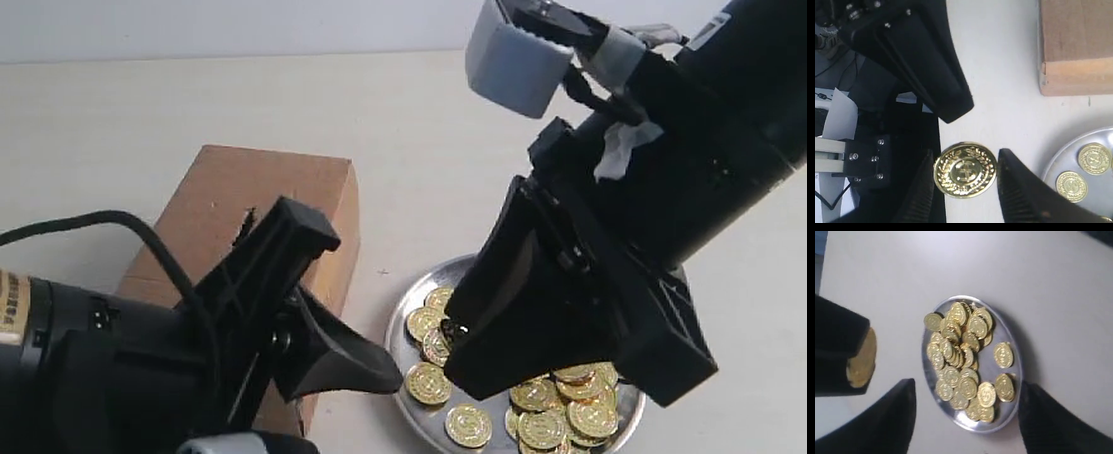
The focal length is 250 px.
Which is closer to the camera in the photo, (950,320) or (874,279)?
(950,320)

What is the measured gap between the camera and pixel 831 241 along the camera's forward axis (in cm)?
69.4

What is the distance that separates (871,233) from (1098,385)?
51.9 centimetres

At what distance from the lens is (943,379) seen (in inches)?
16.11

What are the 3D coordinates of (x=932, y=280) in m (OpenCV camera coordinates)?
(-0.053, -0.105, 0.411)

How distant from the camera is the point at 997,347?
1.074 ft

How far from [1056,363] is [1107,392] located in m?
0.055

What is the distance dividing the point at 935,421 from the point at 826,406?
0.440 m

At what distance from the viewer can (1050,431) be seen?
8.2 centimetres

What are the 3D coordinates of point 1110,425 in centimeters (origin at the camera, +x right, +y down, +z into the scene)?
(14.3, 8.1, 24.6)

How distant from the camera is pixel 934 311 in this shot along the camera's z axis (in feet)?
1.296

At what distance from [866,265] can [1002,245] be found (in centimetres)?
38.0

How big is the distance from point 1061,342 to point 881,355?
0.420 meters

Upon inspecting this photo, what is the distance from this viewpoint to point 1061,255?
25.7cm

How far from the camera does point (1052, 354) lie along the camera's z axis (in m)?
0.278

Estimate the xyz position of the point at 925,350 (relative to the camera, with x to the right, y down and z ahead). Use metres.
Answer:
(-0.067, 0.014, 0.431)

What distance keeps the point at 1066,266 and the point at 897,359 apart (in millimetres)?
381

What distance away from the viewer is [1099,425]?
0.832ft

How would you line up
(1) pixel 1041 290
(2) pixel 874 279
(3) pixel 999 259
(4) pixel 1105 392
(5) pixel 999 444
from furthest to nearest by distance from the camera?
(2) pixel 874 279, (5) pixel 999 444, (3) pixel 999 259, (1) pixel 1041 290, (4) pixel 1105 392

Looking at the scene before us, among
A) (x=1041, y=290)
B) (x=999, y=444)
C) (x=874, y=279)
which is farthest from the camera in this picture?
(x=874, y=279)

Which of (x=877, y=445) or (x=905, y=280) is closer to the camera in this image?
(x=877, y=445)

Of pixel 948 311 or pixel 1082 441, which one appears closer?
pixel 1082 441

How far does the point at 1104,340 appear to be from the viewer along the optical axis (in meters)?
0.238
